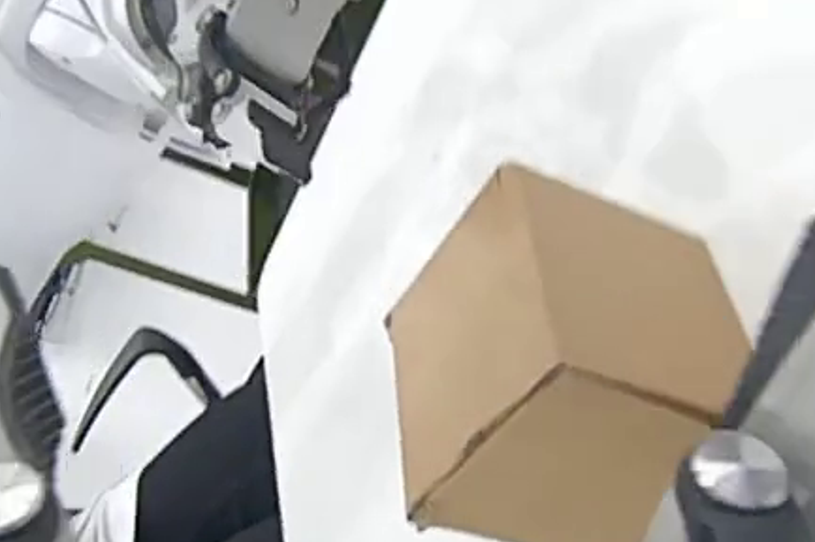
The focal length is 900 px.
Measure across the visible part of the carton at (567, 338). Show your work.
Actual size ~ 11.2 cm
Edges: (484, 536), (624, 205)
Size in pixels = sqrt((624 - 484)**2 + (536 - 205)**2) = 359 px
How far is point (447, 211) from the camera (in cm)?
49.3
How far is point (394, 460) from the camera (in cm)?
46.7
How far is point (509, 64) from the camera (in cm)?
47.9
